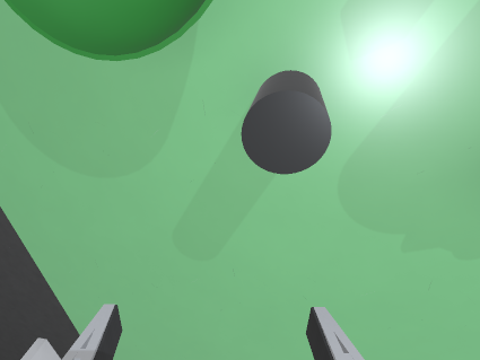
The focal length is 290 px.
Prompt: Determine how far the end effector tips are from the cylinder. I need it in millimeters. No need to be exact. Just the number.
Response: 105

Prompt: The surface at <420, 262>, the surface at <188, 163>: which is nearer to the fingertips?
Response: surface at <188, 163>

